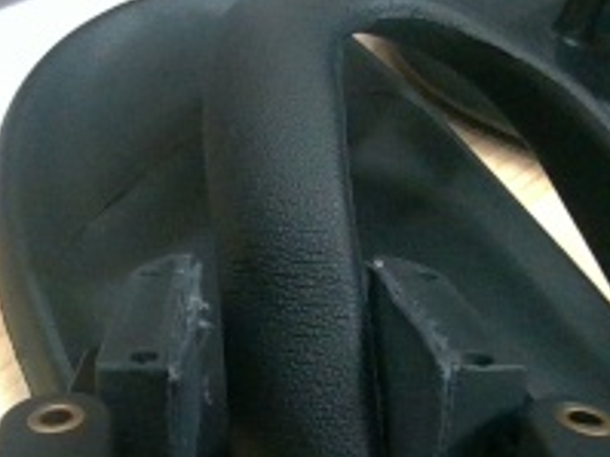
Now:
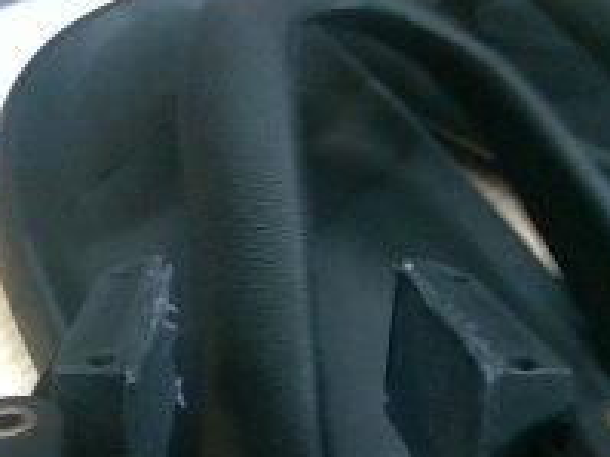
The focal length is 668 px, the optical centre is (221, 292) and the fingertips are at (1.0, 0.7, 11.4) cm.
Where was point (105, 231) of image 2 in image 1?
[117, 262]
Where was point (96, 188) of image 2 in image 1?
[106, 215]
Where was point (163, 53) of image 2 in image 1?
[181, 63]
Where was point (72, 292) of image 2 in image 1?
[79, 331]
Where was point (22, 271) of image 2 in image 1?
[26, 306]
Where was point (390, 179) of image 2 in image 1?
[432, 201]
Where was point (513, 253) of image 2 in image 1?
[566, 279]
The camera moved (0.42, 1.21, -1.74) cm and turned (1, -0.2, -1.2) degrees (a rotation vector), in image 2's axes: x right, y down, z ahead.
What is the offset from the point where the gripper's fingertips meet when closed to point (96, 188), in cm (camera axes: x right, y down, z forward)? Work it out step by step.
Same point in image 1: (106, 215)
Lens distortion: small
With the camera's turn undone = (106, 215) rotated by (-1, 0.2, 1.2) degrees = (110, 224)
Parallax in y = 224 - 188 = 36 px
Pixels from centre = 224 - 292 = -68 px
Depth = (focal length × move down - pixels from centre × move ahead) / parallax = (668 × 1.21 - (-68) × (-1.74)) / 36 = (808.28 - 118.32) / 36 = 689.96 / 36 = 19.2 cm
Right of the camera = (x - centre x) × depth / focal length = (96 - 221) × 19.2 / 668 = -3.6 cm
Down from the camera = (y - centre y) × depth / focal length = (188 - 292) × 19.2 / 668 = -3.0 cm
Offset = (right, down, depth) - fingertips = (-3.6, -3.0, 19.2) - (1.0, 0.7, 11.4) = (-4.6, -3.7, 7.8) cm
Between the fingers? no
